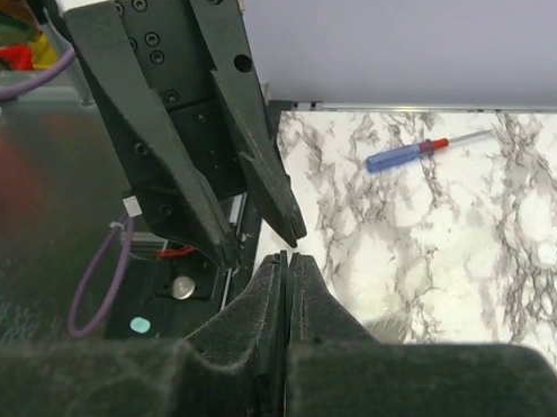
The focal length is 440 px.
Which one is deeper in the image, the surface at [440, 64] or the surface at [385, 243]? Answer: the surface at [440, 64]
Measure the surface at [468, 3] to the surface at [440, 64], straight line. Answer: 101 mm
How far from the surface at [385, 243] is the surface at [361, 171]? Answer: 122 mm
